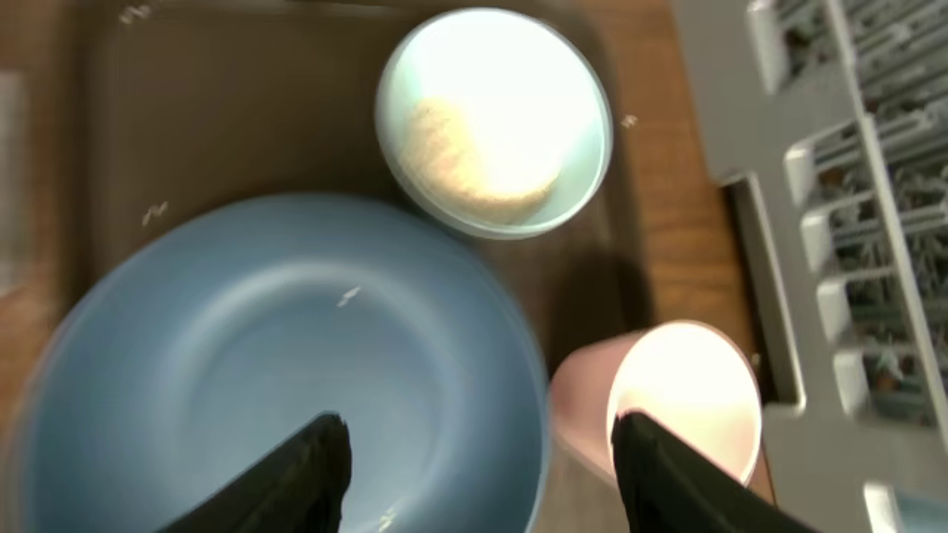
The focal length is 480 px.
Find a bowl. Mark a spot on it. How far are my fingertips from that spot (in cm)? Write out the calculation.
Where the fingertips would meet: pixel (472, 437), depth ≈ 9.5 cm
Bowl: pixel (485, 59), depth ≈ 26.4 cm
Forward = object depth - fingertip depth = 26.4 - 9.5 = 16.9 cm
Right of the fingertips ≈ 0.5 cm
Down from the fingertips ≈ -14.8 cm
Straight-line distance = √(forward² + right² + down²) = √(16.9² + 0.5² + (-14.8)²) = 22.5 cm
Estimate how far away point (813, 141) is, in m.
0.27
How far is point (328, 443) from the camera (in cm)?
8.9
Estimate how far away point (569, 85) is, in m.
0.26
